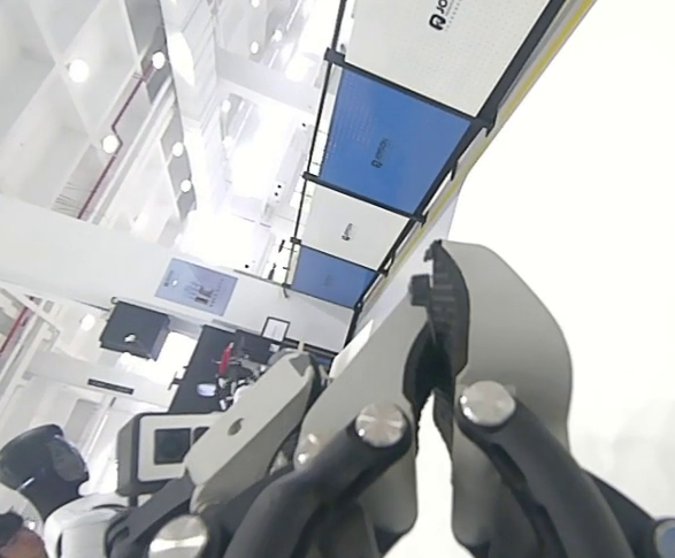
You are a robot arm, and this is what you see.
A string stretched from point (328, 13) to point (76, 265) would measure 443.5 cm.
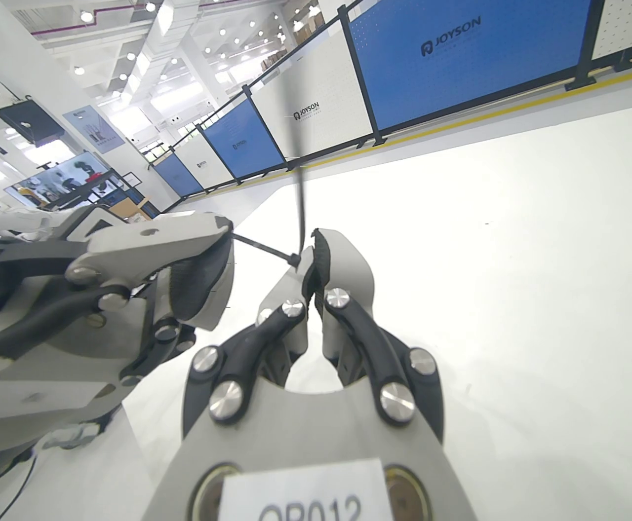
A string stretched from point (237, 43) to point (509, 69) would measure 599.2 cm.
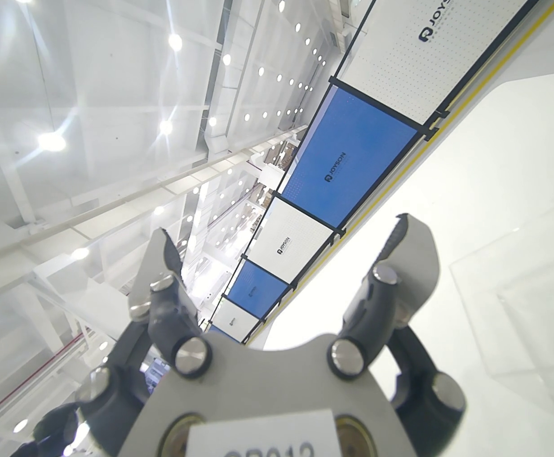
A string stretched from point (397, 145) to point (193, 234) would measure 788.1 cm.
